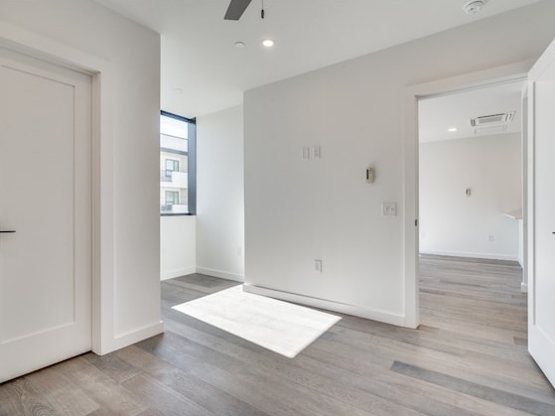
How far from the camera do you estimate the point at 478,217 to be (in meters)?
6.24

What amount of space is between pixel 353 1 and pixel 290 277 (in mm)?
2716

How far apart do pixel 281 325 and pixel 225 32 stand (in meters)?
2.63

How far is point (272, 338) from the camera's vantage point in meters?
2.56

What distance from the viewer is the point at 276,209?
3640 mm

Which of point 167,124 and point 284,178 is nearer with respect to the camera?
point 284,178

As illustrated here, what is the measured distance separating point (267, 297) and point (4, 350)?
2356mm

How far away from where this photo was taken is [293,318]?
9.79ft

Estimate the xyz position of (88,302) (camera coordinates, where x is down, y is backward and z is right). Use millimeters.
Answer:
(709, -2317, -1414)

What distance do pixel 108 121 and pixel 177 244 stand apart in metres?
2.80

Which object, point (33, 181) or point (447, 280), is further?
point (447, 280)

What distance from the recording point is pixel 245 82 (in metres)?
3.63

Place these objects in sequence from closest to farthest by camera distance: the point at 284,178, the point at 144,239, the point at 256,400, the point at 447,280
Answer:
the point at 256,400
the point at 144,239
the point at 284,178
the point at 447,280

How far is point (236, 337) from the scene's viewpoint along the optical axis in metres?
2.58

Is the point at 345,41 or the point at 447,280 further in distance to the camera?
the point at 447,280

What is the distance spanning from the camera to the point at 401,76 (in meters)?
2.74

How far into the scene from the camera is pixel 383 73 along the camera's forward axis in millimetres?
2841

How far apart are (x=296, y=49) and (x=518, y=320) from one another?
3.35m

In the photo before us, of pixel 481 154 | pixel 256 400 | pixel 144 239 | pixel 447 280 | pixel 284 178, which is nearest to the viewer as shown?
pixel 256 400

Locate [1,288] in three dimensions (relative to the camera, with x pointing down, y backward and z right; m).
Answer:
(0.50, -1.92, -1.70)

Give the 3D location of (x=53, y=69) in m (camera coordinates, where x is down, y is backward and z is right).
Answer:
(-0.96, -2.14, -1.54)

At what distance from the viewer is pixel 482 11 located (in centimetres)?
226

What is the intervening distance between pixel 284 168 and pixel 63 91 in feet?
7.02
